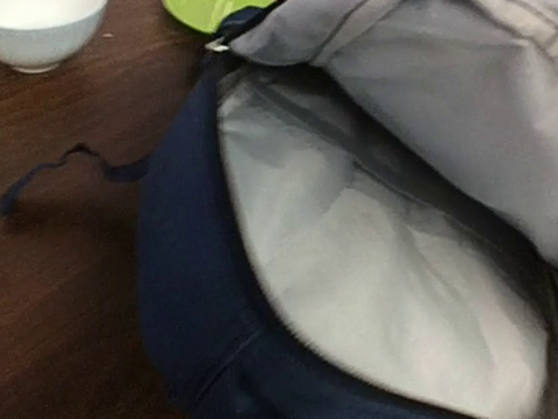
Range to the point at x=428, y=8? 136mm.
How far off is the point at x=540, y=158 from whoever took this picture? 141mm.
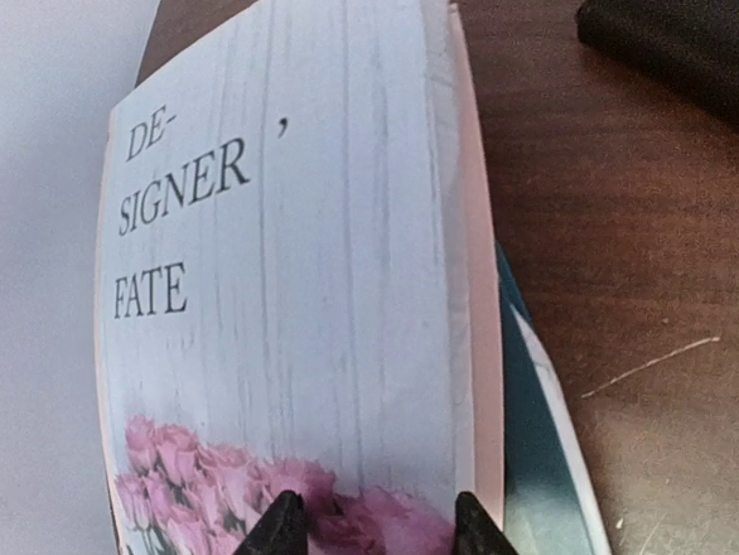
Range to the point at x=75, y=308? 304mm.
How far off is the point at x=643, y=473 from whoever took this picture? 120mm.
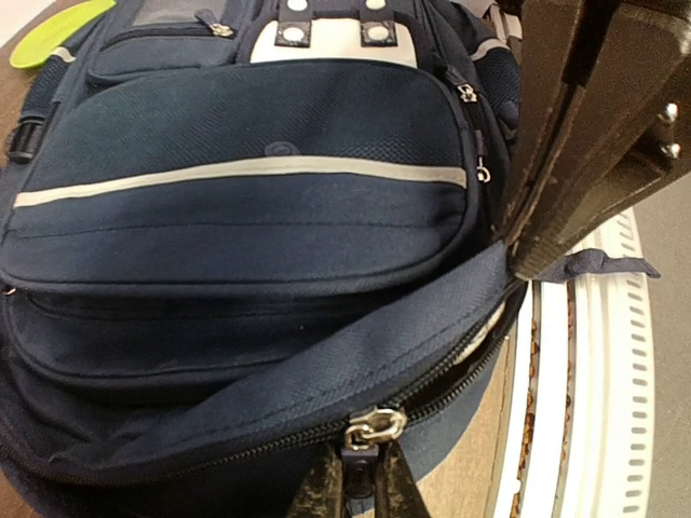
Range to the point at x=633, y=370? 196mm.
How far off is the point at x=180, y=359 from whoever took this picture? 111mm.
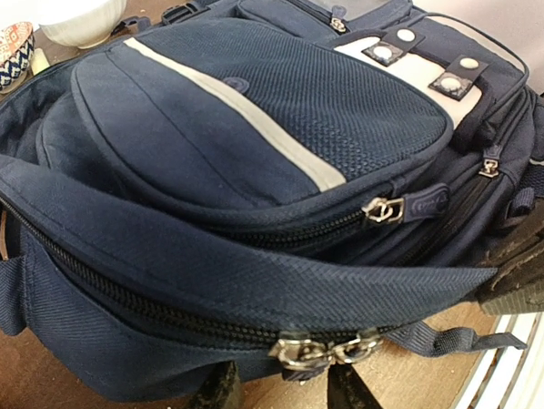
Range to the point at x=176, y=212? 86mm.
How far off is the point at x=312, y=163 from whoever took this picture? 96mm.
